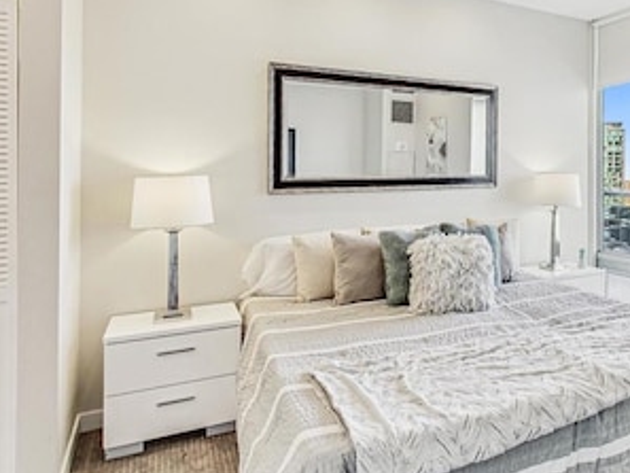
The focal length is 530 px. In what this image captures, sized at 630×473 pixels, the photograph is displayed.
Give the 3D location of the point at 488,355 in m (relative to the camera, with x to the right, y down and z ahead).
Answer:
(0.71, 0.48, 2.06)

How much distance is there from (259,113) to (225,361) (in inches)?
57.9

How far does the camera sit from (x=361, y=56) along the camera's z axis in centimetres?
355

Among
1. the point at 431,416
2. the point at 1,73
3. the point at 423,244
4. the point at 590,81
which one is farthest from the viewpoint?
the point at 590,81

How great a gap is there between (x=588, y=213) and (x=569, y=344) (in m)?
2.72

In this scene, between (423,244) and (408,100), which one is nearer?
(423,244)

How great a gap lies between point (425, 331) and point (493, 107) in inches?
88.8

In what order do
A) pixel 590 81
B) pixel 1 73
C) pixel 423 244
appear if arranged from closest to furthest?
pixel 1 73 < pixel 423 244 < pixel 590 81

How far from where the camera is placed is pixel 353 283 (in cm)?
299

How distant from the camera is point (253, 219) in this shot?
3460 millimetres

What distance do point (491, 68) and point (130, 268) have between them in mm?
2837

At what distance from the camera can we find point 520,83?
3.97 metres

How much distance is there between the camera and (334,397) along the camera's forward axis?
1.77 m

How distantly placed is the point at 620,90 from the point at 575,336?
2923mm

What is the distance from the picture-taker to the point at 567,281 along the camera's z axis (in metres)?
3.71

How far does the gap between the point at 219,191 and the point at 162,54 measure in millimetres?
838

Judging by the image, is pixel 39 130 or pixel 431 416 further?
pixel 39 130

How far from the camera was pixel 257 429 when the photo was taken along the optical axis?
77.9 inches

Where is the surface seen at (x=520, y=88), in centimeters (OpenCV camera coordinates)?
(168, -121, 398)

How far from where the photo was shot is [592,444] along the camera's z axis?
5.34 ft

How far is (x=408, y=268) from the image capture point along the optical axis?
9.45ft

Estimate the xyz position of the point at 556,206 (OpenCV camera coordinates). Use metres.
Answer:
(1.96, -0.24, 3.94)

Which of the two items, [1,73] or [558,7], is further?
[558,7]
